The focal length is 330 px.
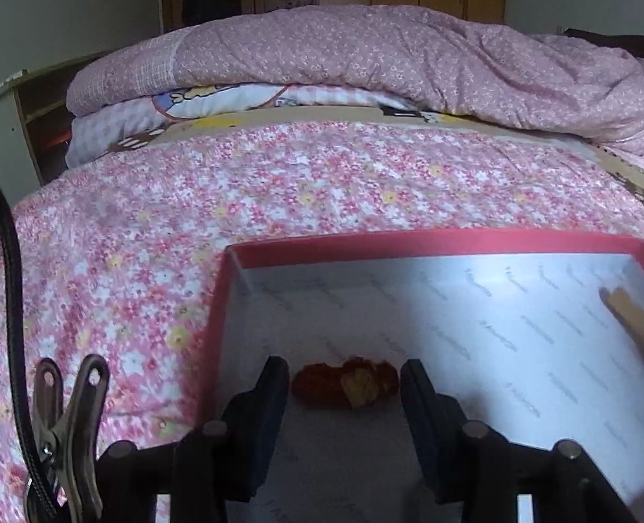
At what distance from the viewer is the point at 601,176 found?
0.333 meters

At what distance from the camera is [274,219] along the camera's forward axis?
0.220 m

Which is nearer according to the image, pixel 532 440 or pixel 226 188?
pixel 532 440

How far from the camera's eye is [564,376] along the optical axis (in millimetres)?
121

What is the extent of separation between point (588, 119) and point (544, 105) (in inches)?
3.68

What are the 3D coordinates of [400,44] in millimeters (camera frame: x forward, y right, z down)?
(512, 142, -418)

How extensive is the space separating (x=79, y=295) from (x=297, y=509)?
172 millimetres

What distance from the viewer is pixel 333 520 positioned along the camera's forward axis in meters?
0.088

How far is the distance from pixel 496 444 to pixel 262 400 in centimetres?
6.7

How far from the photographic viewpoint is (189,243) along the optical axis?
0.671ft

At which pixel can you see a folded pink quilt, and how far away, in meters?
(383, 57), 0.497 meters

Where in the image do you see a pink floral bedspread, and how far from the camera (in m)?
(271,185), 0.253 m

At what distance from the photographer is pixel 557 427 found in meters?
0.104

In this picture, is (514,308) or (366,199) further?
(366,199)

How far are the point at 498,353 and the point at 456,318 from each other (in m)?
0.028

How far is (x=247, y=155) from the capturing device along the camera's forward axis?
310mm

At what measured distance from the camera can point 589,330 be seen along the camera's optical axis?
5.42 inches

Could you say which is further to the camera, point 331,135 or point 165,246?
point 331,135

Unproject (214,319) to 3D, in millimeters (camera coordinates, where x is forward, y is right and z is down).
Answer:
(119, -41, 22)
